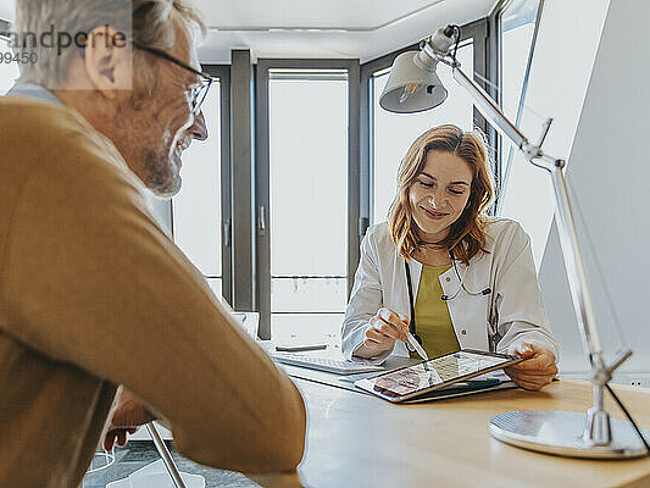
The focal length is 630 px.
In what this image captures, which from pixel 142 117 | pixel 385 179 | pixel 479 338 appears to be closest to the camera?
pixel 142 117

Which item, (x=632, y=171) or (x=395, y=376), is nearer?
(x=395, y=376)

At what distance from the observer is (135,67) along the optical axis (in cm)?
68

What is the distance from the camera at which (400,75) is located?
4.00 feet

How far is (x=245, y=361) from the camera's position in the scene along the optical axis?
0.54 m

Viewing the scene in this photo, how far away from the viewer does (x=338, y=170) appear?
3.61m

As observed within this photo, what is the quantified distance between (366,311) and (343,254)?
6.55 feet

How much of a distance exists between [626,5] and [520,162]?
92cm

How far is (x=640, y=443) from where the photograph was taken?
712 millimetres

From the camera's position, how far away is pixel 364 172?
11.7 ft

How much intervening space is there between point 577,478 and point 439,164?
1.13 m

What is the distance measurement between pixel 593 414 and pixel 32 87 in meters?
0.70

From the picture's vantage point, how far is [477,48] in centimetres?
292

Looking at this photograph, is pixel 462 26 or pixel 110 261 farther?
pixel 462 26

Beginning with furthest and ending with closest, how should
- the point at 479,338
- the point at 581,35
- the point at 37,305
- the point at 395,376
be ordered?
the point at 581,35 > the point at 479,338 > the point at 395,376 > the point at 37,305

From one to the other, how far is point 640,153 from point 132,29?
1.80 meters

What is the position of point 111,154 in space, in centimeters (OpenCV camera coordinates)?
(-19, -8, 54)

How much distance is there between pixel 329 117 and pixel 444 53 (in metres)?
2.52

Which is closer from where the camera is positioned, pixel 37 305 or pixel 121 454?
pixel 37 305

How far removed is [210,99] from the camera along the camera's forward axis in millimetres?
3562

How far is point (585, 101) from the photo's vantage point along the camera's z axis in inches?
76.5

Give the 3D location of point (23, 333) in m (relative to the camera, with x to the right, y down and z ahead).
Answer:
(-0.23, 0.07, 0.48)

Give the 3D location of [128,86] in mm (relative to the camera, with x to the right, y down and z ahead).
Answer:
(-212, -171, 673)
